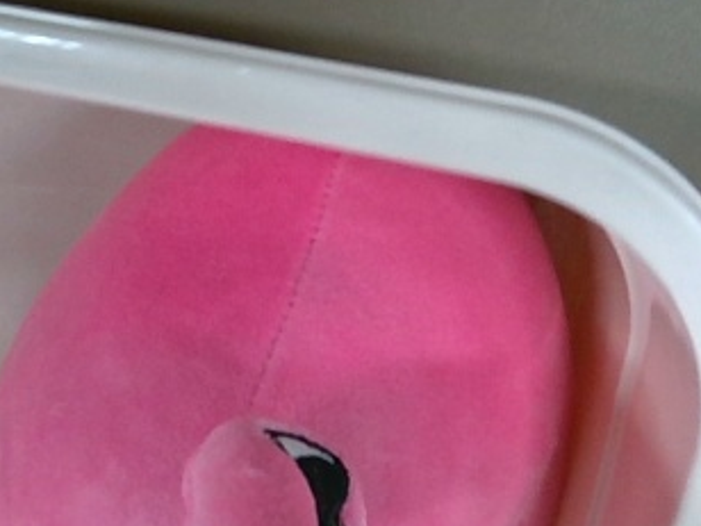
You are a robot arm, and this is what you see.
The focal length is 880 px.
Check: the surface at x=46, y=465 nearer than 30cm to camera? yep
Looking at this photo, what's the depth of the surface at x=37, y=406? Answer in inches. 7.2in
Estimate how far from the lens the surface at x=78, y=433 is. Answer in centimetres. 17.6cm
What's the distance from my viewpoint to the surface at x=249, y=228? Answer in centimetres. 19.3cm
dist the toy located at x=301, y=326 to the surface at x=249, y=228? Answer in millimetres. 26mm
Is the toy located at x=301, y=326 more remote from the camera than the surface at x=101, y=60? yep
